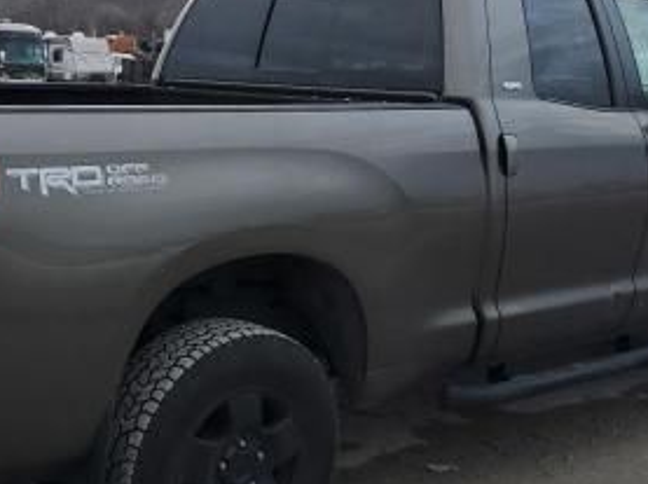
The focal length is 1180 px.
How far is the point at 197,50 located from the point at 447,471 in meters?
2.13

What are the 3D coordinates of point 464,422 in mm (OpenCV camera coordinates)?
(635, 822, 5425)

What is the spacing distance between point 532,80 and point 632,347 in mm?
1429

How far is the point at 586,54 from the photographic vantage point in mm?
4785

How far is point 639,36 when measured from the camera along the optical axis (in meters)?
5.11

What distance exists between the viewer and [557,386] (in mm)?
4552

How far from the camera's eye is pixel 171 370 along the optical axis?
10.8 ft

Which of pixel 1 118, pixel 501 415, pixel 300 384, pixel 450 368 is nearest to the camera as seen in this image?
pixel 1 118

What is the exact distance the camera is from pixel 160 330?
3.61 metres

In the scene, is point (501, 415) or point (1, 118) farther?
point (501, 415)

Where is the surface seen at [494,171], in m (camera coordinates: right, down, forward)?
(0.59, -0.24, 4.21)

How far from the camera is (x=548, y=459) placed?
16.3ft

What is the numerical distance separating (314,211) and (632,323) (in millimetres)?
1917

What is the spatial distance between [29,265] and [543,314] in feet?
7.24

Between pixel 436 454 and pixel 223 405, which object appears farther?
pixel 436 454

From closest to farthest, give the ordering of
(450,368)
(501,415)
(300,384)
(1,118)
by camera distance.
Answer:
(1,118) < (300,384) < (450,368) < (501,415)

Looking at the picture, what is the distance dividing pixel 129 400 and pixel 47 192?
0.66 meters

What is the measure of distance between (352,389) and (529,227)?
3.04ft

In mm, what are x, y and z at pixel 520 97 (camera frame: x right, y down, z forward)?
(710, -525, 4397)

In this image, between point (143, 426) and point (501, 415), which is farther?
point (501, 415)

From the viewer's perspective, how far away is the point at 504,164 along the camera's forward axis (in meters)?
4.23

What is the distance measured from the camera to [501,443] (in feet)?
16.9

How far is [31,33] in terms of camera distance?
39243mm
